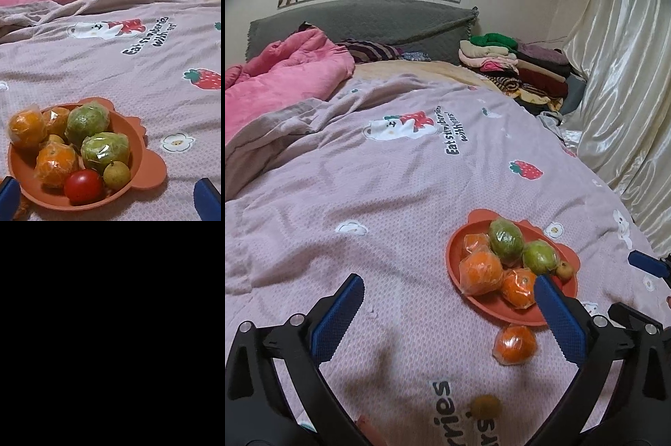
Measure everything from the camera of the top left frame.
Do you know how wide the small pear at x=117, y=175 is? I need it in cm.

Somewhere near 2.4 cm.

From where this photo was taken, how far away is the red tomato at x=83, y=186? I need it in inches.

Close to 7.2 in.

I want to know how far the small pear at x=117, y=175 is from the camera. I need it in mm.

About 180 mm from the camera.

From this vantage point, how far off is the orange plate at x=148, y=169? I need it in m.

Around 0.192 m.

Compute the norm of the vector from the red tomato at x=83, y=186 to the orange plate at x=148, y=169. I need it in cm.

~5.8 cm

